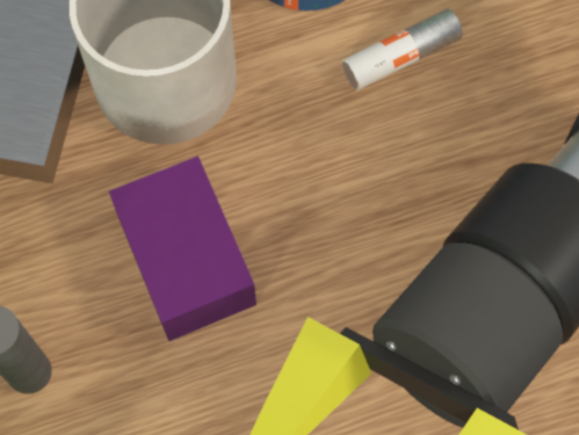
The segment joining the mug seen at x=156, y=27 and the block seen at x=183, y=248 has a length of 0.14 m.
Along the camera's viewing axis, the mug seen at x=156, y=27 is 0.70 m out.
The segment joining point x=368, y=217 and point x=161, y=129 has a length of 0.12 m.
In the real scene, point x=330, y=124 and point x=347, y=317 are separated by 0.11 m, point to point.
